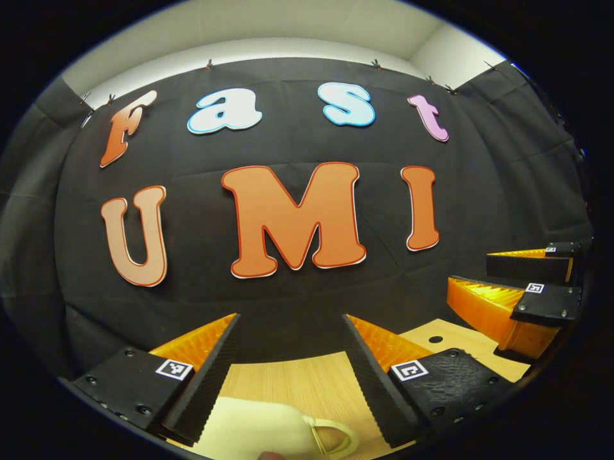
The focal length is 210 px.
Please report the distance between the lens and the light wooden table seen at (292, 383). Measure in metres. 0.423 metres.
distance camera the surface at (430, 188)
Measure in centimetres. 64.6 centimetres.
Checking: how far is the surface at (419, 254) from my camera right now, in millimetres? 659 millimetres.
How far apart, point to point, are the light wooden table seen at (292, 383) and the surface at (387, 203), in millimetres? 694 millimetres.
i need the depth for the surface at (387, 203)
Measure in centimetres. 63.2 centimetres.
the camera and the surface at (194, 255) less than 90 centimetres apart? Yes.
